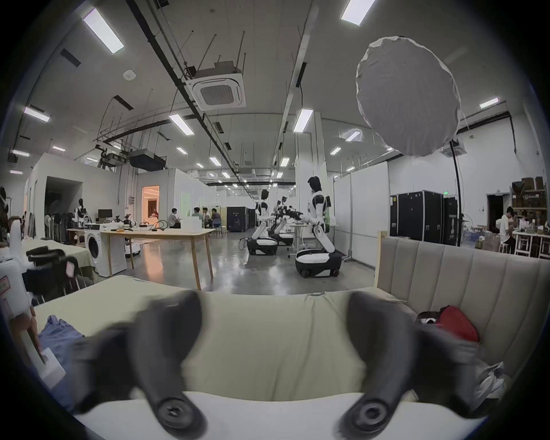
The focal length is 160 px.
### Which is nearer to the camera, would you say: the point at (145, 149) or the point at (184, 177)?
The point at (145, 149) is closest.

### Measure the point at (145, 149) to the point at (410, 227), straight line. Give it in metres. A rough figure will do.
That's roughly 8.9 m.

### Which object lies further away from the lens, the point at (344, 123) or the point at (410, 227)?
The point at (344, 123) is the more distant one.

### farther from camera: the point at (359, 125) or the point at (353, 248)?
That would be the point at (359, 125).

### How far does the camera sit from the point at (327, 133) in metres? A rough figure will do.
Roughly 6.8 m.

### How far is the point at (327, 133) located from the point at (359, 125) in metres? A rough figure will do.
It comes to 1.6 m.

